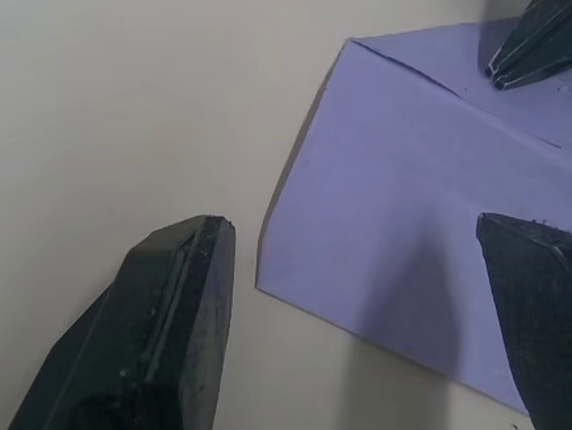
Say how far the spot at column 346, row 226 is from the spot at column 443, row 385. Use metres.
0.038 m
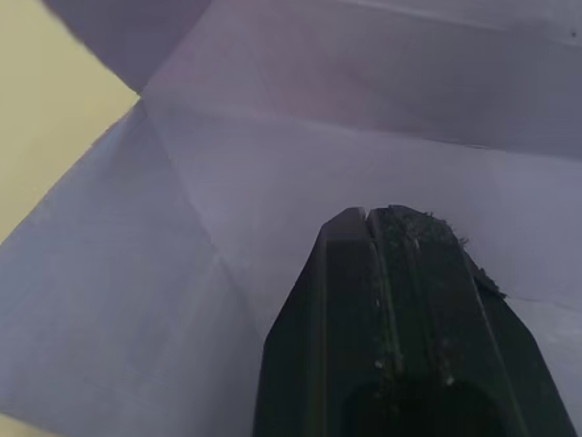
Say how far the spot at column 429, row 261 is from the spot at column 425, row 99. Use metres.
0.055 m
